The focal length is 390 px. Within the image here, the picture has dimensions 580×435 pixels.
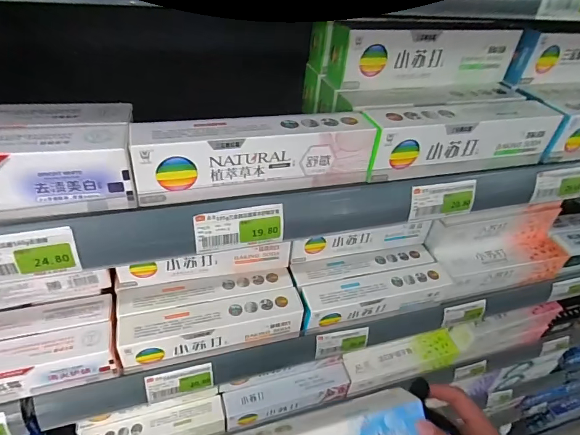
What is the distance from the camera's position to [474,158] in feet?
1.32

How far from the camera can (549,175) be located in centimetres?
44.9

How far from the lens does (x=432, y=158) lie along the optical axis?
0.39 m

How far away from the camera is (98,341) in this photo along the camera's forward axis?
43.7 centimetres

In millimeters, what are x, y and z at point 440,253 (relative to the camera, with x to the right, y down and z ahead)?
(227, 54, 586)

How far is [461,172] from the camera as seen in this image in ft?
1.34

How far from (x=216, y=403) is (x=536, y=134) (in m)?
0.60

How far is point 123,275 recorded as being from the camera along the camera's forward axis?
1.584ft

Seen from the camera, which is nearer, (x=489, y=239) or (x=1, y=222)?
(x=1, y=222)

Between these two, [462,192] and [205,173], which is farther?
[462,192]

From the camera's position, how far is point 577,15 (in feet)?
1.00

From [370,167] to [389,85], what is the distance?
0.367 ft

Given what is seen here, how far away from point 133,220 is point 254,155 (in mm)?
114

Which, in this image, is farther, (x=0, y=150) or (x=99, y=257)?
(x=99, y=257)

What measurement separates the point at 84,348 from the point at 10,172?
238 millimetres

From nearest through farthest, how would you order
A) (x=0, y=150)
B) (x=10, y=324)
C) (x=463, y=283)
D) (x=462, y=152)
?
(x=0, y=150) < (x=462, y=152) < (x=10, y=324) < (x=463, y=283)

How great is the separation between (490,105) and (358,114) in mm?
159

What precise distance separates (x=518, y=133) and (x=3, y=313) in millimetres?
611

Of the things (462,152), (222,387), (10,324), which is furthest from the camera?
(222,387)

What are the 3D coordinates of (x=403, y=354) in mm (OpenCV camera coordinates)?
(218, 264, 745)

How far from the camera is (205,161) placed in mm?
317

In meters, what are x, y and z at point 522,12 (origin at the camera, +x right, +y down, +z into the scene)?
(0.180, -0.159, 0.299)

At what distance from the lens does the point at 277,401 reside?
0.67 metres
